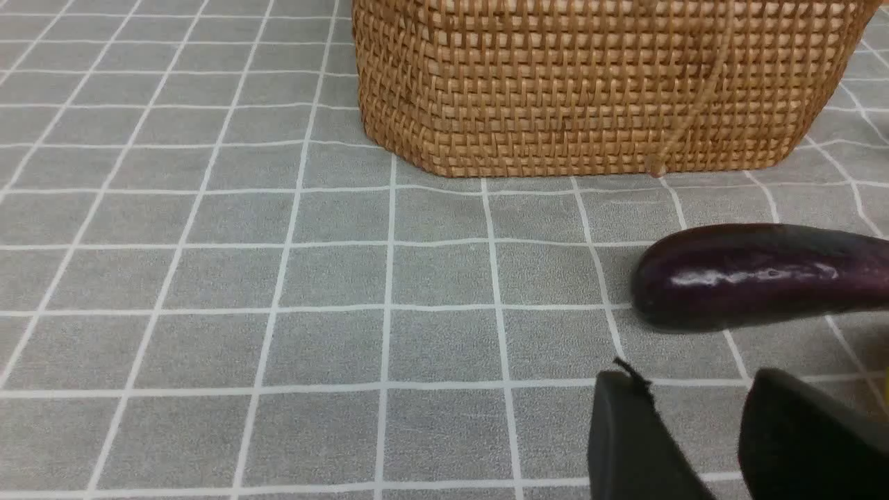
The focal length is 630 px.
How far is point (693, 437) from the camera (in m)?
0.230
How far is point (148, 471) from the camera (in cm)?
21.6
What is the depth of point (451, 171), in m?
0.326
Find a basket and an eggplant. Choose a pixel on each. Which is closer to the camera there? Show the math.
Basket: at (517, 87), depth ≈ 29.6 cm
Eggplant: at (724, 276), depth ≈ 24.3 cm
Depths: 24.3 < 29.6
Closer: eggplant
